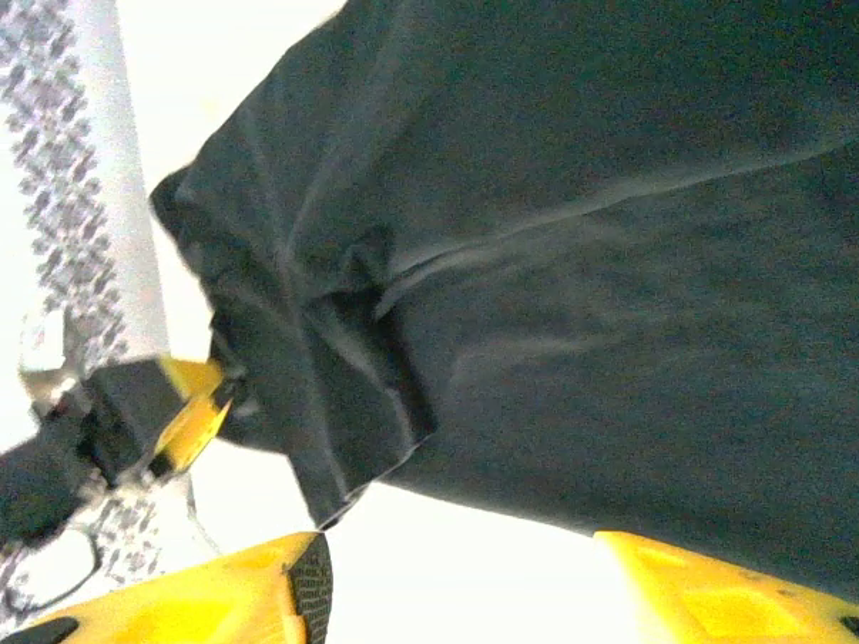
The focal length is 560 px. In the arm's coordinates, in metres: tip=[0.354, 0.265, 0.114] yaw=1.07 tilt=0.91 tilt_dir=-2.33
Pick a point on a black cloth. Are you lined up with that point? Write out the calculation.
Black cloth: pixel (556, 262)
Where the gripper would land if it went straight down: (737, 419)
Error right in the image ≈ -0.066 m
Error up in the image ≈ 0.038 m
Image right, in the arm's axes = (cos(yaw), sin(yaw)) = (cos(1.07), sin(1.07)) = (0.480, 0.877)
Image up, in the arm's axes = (-sin(yaw), cos(yaw)) = (-0.877, 0.480)
Move = error right × image right + error up × image up = -0.066 × (0.480, 0.877) + 0.038 × (-0.877, 0.480) = (-0.065, -0.040) m
New position = tip + move = (0.354, 0.265) + (-0.065, -0.040) = (0.289, 0.225) m
Length of the move = √((-0.065)² + (-0.040)²) = 0.076 m
Lined up (within 0.02 m)? 0.076 ≥ 0.02, so no
